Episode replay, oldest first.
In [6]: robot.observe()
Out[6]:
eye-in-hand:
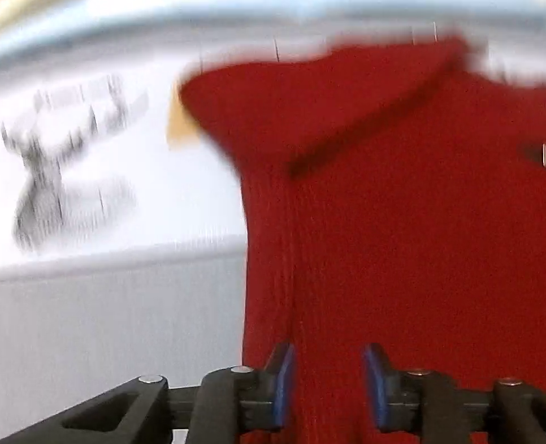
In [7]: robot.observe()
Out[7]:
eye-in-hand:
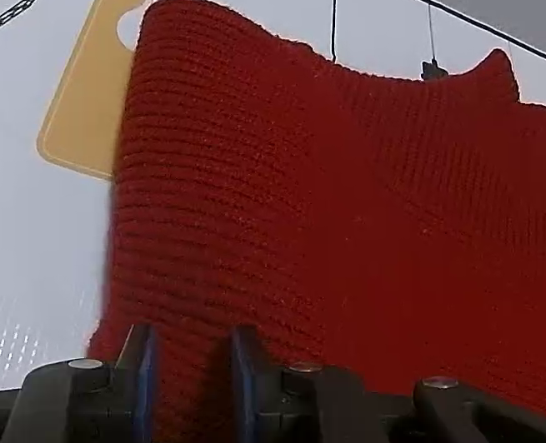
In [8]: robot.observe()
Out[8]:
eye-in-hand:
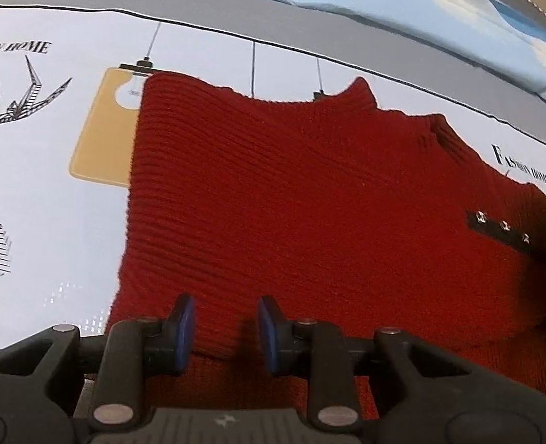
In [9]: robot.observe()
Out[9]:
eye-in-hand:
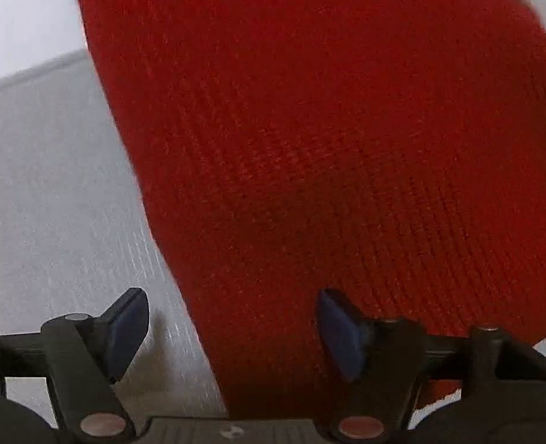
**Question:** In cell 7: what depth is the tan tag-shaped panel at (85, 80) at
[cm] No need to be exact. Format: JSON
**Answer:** {"estimate_cm": 26}

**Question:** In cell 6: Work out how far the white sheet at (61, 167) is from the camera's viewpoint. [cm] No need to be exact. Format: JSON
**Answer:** {"estimate_cm": 37}

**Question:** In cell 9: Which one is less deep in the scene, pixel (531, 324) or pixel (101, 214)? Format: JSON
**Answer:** {"estimate": "pixel (531, 324)"}

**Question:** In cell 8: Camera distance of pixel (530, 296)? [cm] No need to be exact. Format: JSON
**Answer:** {"estimate_cm": 26}

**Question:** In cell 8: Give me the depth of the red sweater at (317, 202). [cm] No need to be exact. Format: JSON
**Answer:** {"estimate_cm": 23}

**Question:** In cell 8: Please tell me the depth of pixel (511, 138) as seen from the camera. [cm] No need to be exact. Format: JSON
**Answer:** {"estimate_cm": 43}

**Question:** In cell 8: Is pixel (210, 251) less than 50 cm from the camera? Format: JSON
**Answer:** {"estimate": true}

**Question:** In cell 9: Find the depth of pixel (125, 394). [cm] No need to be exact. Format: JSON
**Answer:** {"estimate_cm": 18}

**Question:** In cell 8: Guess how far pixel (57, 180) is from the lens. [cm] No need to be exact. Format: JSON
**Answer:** {"estimate_cm": 23}

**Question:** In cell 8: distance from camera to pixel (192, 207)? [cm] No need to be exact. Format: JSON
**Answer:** {"estimate_cm": 20}

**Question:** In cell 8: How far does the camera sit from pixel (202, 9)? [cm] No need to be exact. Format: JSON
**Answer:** {"estimate_cm": 35}

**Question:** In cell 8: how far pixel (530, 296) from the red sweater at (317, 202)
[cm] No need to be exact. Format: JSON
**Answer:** {"estimate_cm": 21}

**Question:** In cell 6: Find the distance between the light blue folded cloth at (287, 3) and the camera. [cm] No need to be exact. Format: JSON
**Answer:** {"estimate_cm": 59}

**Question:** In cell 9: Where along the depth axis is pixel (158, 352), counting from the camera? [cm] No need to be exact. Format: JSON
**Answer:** {"estimate_cm": 19}

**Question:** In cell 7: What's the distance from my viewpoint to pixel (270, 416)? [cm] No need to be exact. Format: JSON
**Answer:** {"estimate_cm": 10}

